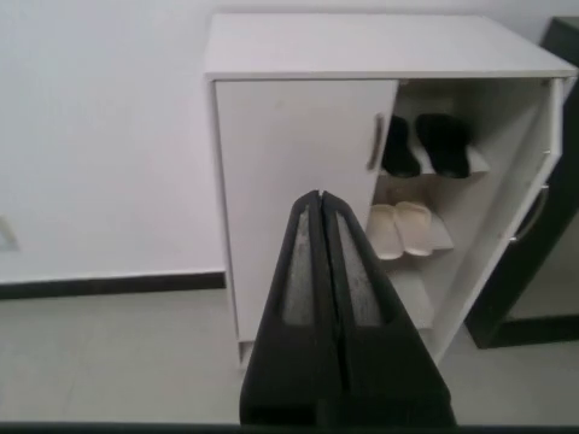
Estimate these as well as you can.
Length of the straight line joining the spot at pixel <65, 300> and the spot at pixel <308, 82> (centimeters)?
98.1 centimeters
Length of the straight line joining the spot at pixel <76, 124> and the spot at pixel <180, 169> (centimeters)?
21.9 centimeters
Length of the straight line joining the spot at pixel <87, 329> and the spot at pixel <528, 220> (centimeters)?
110.3 centimeters
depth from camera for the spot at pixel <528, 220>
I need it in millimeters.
812 millimeters
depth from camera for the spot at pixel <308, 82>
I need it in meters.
0.500 meters
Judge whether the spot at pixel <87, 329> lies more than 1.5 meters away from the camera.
no
